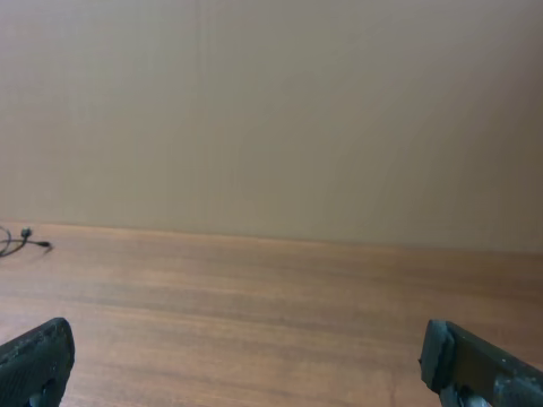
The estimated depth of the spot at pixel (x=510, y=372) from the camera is 6.9 cm.
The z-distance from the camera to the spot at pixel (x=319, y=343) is 42.4 cm.
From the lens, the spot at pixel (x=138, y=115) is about 62.7 cm away.
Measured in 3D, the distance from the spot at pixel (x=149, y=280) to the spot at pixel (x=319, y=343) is 26.9 cm.
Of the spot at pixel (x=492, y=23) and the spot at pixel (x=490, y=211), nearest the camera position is the spot at pixel (x=492, y=23).
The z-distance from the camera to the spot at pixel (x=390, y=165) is 59.6 cm.
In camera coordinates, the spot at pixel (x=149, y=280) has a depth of 54.2 cm.
